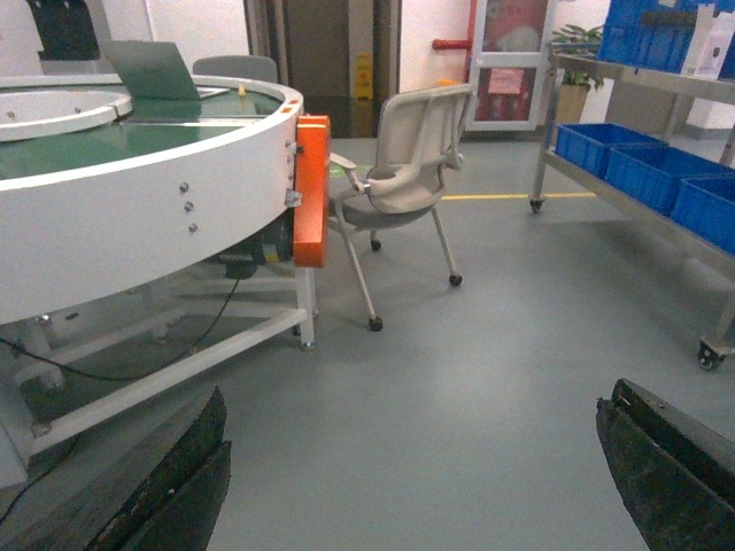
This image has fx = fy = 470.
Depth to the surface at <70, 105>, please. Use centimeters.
Approximately 152.6 centimeters.
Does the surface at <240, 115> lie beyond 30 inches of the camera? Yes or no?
Yes.
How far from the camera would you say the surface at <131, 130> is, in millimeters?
Looks like 1250 millimeters.
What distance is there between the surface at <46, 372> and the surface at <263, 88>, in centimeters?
Just about 124.7 centimeters.
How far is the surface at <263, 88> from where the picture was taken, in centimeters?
It's roughly 178.1 centimeters from the lens.
